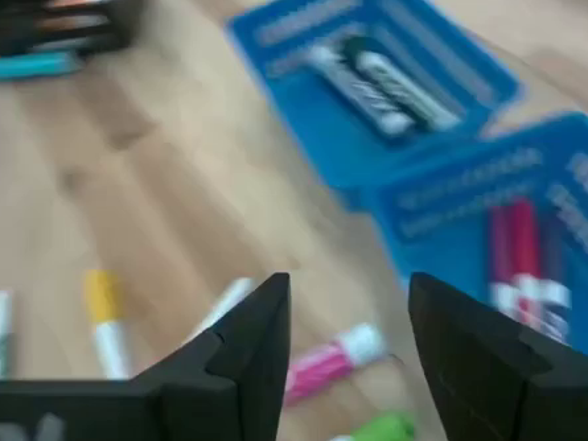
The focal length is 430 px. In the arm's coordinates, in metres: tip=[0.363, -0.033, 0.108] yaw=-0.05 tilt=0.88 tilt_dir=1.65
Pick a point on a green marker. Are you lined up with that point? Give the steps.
Green marker: pixel (389, 431)
Going straight down, the gripper lands at: (367, 370)
Offset right in the image ≈ 0.008 m
Offset up in the image ≈ -0.028 m
Image right, in the arm's axes = (cos(yaw), sin(yaw)) = (cos(-0.05), sin(-0.05)) = (0.999, -0.050)
Image up, in the arm's axes = (-sin(yaw), cos(yaw)) = (0.050, 0.999)
Move = offset right · image right + offset up · image up = 0.008 · (0.999, -0.050) + (-0.028) · (0.050, 0.999) = (0.007, -0.028) m
New position = tip + move = (0.363, -0.033) + (0.007, -0.028) = (0.370, -0.061) m
Length of the move = √(0.007² + (-0.028)²) = 0.029 m
Lined up (within 0.02 m)? 0.029 ≥ 0.02, so no
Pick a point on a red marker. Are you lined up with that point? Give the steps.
Red marker: pixel (523, 219)
Going straight down, the gripper lands at: (367, 370)
Offset right in the image ≈ 0.087 m
Offset up in the image ≈ 0.073 m
Image right, in the arm's axes = (cos(yaw), sin(yaw)) = (cos(-0.05), sin(-0.05)) = (0.999, -0.050)
Image up, in the arm's axes = (-sin(yaw), cos(yaw)) = (0.050, 0.999)
Move = offset right · image right + offset up · image up = 0.087 · (0.999, -0.050) + 0.073 · (0.050, 0.999) = (0.091, 0.069) m
New position = tip + move = (0.363, -0.033) + (0.091, 0.069) = (0.454, 0.036) m
Length of the move = √(0.091² + 0.069²) = 0.114 m
Lined up (within 0.02 m)? 0.114 ≥ 0.02, so no
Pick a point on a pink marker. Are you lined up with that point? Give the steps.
Pink marker: pixel (356, 349)
Going straight down, the gripper lands at: (367, 370)
Offset right in the image ≈ -0.004 m
Offset up in the image ≈ 0.008 m
Image right, in the arm's axes = (cos(yaw), sin(yaw)) = (cos(-0.05), sin(-0.05)) = (0.999, -0.050)
Image up, in the arm's axes = (-sin(yaw), cos(yaw)) = (0.050, 0.999)
Move = offset right · image right + offset up · image up = -0.004 · (0.999, -0.050) + 0.008 · (0.050, 0.999) = (-0.004, 0.008) m
New position = tip + move = (0.363, -0.033) + (-0.004, 0.008) = (0.359, -0.025) m
Length of the move = √((-0.004)² + 0.008²) = 0.009 m
Lined up (within 0.02 m)? 0.009 < 0.02, so yes
